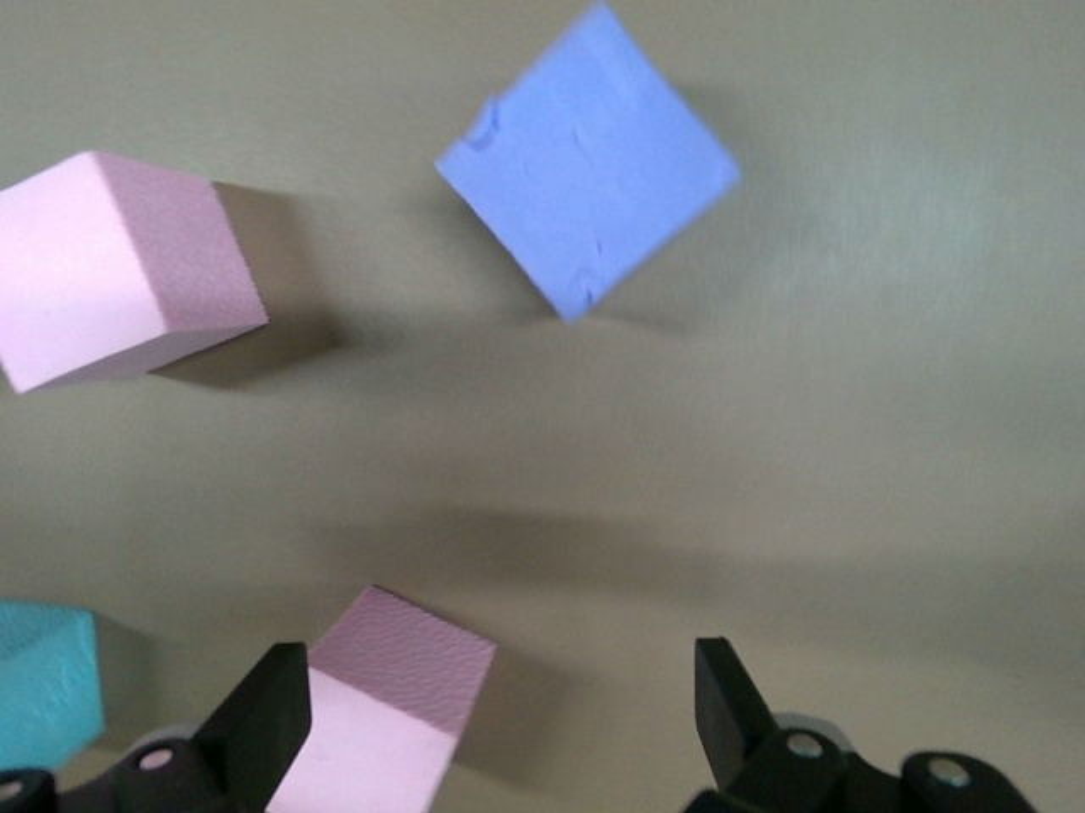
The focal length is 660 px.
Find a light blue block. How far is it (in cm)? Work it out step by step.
Location: (589, 161)
Edges: (498, 238), (671, 88)
Span in pixels = √((671 − 498)² + (238 − 88)²) = 229 px
Physical span ≈ 6.1 cm
Depth = focal length × physical span ÷ span in pixels = 660 × 6.1 ÷ 229 = 17.6 cm
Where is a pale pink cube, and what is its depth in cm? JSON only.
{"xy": [126, 278], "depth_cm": 20.3}
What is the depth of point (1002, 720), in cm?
24.9
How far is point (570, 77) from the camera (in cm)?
17.5
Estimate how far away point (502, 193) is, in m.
0.18
